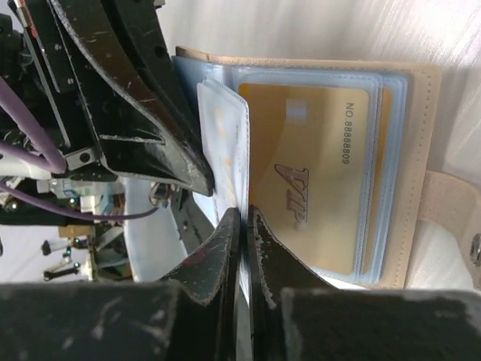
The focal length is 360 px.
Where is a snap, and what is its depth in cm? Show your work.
Location: (477, 249)
Edges: (475, 265), (479, 233)
Apparent span = √((479 - 475)² + (265 - 233)²) = 32 px
Real span ≈ 1.2 cm
Distance = focal length · real span / apparent span = 360 · 1.2 / 32 = 13.5 cm
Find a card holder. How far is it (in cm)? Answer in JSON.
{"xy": [414, 175], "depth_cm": 14.3}
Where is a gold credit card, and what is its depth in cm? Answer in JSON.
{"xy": [323, 175], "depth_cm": 15.5}
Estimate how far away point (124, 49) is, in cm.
18.9
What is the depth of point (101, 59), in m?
0.173
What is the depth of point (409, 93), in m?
0.132
